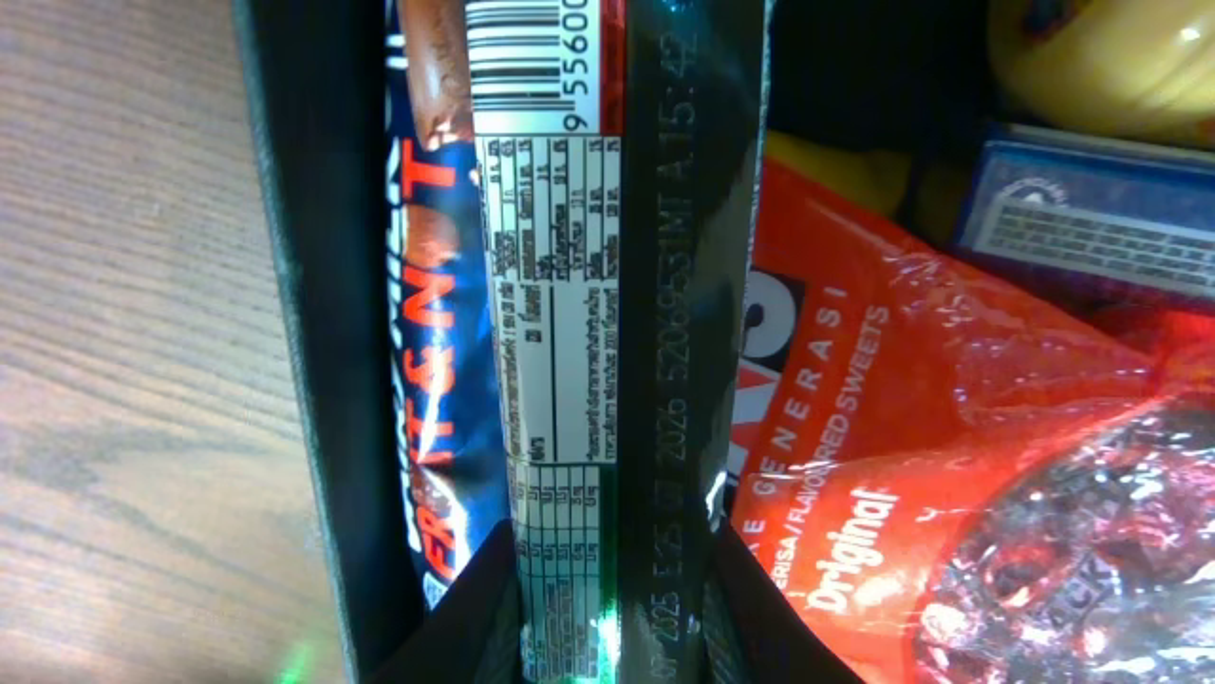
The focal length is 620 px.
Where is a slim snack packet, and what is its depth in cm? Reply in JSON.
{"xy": [621, 84], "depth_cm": 5.7}
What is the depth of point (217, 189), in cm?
15.9
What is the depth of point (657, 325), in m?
0.07
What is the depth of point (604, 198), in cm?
6.1
